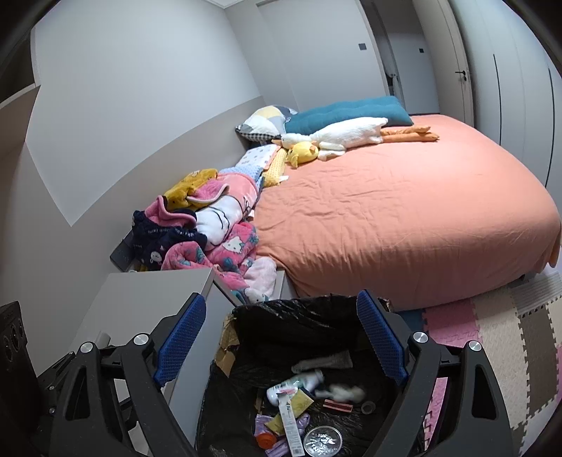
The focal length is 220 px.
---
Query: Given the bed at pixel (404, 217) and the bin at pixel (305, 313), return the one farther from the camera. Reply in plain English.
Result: Between the bed at pixel (404, 217) and the bin at pixel (305, 313), the greater distance from the camera belongs to the bed.
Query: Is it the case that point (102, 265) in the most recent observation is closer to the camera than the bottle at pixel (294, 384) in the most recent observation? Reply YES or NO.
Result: NO.
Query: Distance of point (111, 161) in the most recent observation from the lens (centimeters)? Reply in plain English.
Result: The camera is separated from point (111, 161) in the most recent observation by 58.7 centimeters.
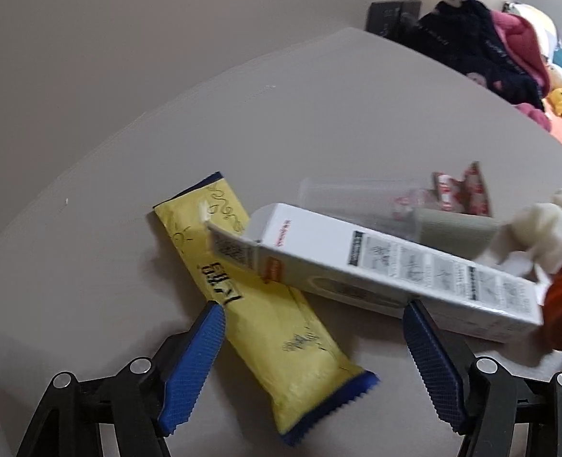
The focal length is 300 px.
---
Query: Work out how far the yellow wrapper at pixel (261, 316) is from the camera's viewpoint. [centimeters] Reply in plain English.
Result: The photo places the yellow wrapper at pixel (261, 316) at a depth of 11.5 centimeters.
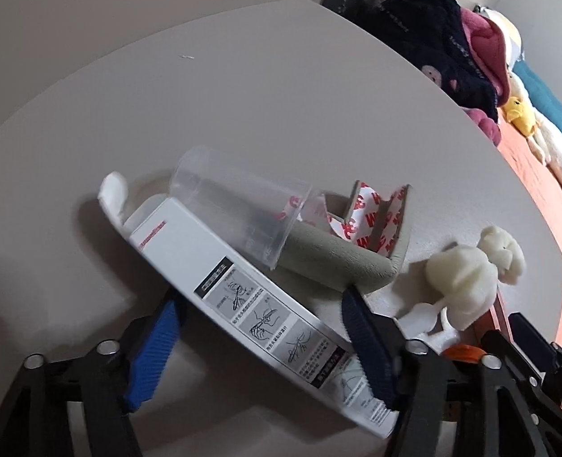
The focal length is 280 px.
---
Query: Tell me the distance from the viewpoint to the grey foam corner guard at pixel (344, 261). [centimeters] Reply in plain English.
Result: The distance from the camera to the grey foam corner guard at pixel (344, 261) is 10.9 centimeters.
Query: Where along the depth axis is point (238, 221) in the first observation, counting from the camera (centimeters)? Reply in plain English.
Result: Point (238, 221) in the first observation appears at a camera distance of 87.1 centimeters.
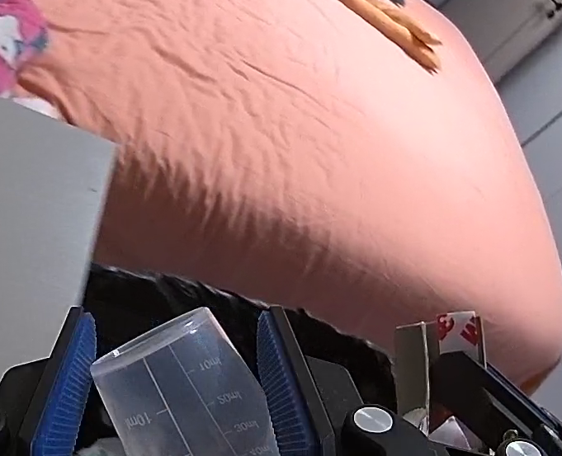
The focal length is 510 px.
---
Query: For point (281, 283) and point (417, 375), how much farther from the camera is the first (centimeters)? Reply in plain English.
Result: The depth of point (281, 283) exceeds that of point (417, 375) by 75.1 centimeters.
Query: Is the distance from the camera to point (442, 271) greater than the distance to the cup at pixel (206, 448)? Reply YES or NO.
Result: YES.
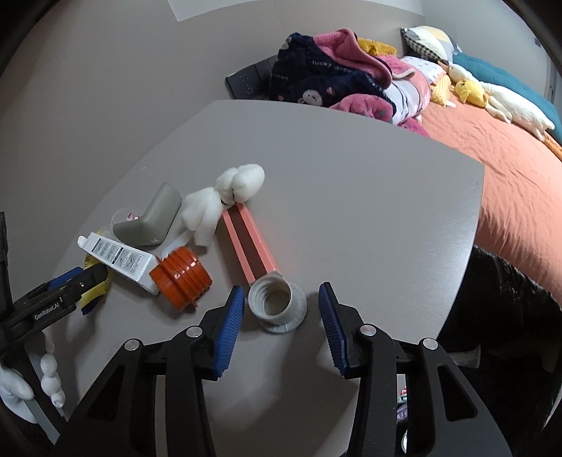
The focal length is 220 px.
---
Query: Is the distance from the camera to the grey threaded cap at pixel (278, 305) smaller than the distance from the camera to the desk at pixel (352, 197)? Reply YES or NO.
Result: YES.
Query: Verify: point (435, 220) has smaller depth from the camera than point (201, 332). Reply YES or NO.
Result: NO.
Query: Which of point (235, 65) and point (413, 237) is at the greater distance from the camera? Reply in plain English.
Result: Given point (235, 65) and point (413, 237), the farther one from the lens is point (235, 65).
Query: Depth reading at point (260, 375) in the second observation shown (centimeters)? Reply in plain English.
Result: The z-distance from the camera to point (260, 375) in the second observation shown is 10.2 centimeters.
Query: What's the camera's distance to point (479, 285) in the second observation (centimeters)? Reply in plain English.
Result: Point (479, 285) in the second observation has a depth from the camera of 10.6 centimeters.
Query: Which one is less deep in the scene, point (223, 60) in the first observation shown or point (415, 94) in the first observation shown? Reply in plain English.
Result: In the depth comparison of point (223, 60) in the first observation shown and point (415, 94) in the first observation shown, the closer one is point (223, 60) in the first observation shown.
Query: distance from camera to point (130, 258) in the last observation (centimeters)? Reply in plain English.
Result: The camera is separated from point (130, 258) in the last observation by 15.0 centimeters.
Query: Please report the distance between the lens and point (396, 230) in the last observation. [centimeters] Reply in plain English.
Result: Point (396, 230) in the last observation is at a depth of 13.5 centimeters.
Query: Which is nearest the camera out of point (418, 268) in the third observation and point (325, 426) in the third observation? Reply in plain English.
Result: Out of point (418, 268) in the third observation and point (325, 426) in the third observation, closest to the camera is point (325, 426) in the third observation.
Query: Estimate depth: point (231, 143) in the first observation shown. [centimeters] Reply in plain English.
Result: Point (231, 143) in the first observation shown lies at roughly 148.7 centimeters from the camera.
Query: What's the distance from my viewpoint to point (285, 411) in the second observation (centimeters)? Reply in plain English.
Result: The scene depth at point (285, 411) in the second observation is 9.3 centimeters.
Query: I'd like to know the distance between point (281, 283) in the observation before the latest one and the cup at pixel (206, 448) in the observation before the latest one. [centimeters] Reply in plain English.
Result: In the real scene, point (281, 283) in the observation before the latest one and the cup at pixel (206, 448) in the observation before the latest one are separated by 81.0 centimeters, point to point.
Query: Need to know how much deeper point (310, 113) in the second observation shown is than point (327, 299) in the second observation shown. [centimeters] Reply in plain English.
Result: The camera's distance to point (310, 113) in the second observation shown is greater than its distance to point (327, 299) in the second observation shown by 8.3 centimeters.
